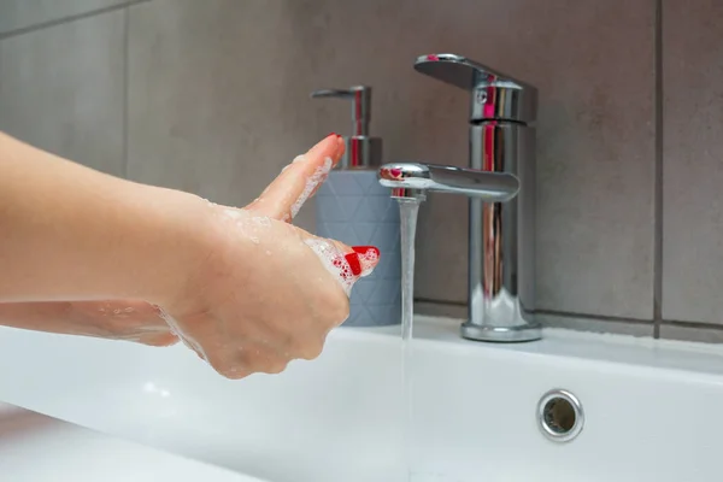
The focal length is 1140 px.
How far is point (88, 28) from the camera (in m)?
1.082
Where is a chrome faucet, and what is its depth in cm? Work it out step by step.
Position in the image: (487, 197)
Edge pixels: (468, 59), (506, 341)
Apparent span = sqrt((506 - 468)**2 + (341 - 59)**2) = 285 px
Physical span ~ 18.5 cm
Depth = focal length * physical span / apparent span = 1140 * 18.5 / 285 = 74.0 cm
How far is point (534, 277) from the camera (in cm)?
76.1
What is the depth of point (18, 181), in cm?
47.5
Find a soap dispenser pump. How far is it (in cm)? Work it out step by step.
Position in the image: (364, 216)
Edge pixels: (345, 90), (378, 324)
Apparent span = sqrt((378 - 345)**2 + (324 - 90)**2) = 236 px
Physical span ~ 16.6 cm
Depth = focal length * physical span / apparent span = 1140 * 16.6 / 236 = 80.2 cm
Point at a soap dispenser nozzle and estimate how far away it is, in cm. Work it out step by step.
Position in the image: (359, 128)
Edge pixels: (346, 89), (366, 166)
Apparent span = sqrt((366 - 346)**2 + (166 - 89)**2) = 80 px
Physical span ~ 5.7 cm
Depth = focal length * physical span / apparent span = 1140 * 5.7 / 80 = 81.2 cm
